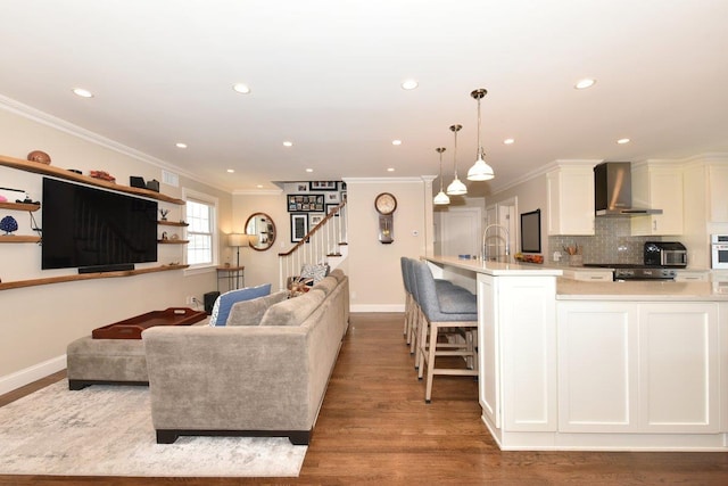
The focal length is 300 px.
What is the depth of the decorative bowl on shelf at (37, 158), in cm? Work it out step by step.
Edges: (27, 154), (51, 160)
Actual span ≈ 22.2 cm
Span in pixels = √((51 − 27)² + (160 − 154)²) = 25 px
Depth = focal length × actual span ÷ span in pixels = 300 × 22.2 ÷ 25 = 266.4 cm
